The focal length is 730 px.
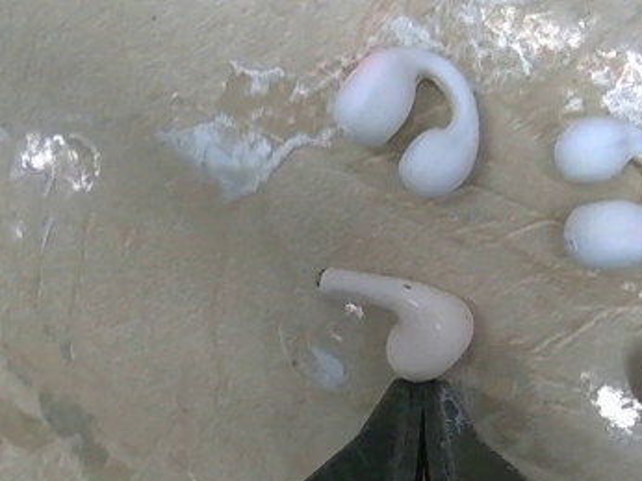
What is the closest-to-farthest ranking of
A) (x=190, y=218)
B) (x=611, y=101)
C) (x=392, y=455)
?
(x=392, y=455)
(x=611, y=101)
(x=190, y=218)

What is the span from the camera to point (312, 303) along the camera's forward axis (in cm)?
15.1

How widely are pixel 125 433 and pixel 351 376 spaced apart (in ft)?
0.173

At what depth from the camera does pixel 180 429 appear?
16.1 cm

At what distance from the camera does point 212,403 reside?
0.159 meters

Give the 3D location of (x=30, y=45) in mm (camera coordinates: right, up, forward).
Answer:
(-56, 38, 156)

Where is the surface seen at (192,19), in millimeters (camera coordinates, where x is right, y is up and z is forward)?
(-24, 42, 148)

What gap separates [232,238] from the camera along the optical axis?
153 millimetres

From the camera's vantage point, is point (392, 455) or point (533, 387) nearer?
point (392, 455)

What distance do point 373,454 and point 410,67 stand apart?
68 millimetres

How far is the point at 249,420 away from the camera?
0.157 metres

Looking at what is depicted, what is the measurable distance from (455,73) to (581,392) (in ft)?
0.222

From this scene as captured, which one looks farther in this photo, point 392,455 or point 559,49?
point 559,49

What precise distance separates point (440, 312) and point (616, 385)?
0.129 ft

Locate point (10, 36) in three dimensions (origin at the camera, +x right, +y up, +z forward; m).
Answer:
(-0.060, 0.039, 0.157)

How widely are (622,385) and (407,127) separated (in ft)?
0.219

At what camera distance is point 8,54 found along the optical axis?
6.20 inches

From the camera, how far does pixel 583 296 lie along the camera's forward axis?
138mm

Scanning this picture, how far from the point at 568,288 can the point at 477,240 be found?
2.0 centimetres

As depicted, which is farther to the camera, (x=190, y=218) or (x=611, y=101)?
(x=190, y=218)

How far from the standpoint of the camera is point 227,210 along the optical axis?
0.152m

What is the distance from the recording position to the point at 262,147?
0.487 feet

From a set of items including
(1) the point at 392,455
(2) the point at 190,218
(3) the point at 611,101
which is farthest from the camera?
(2) the point at 190,218
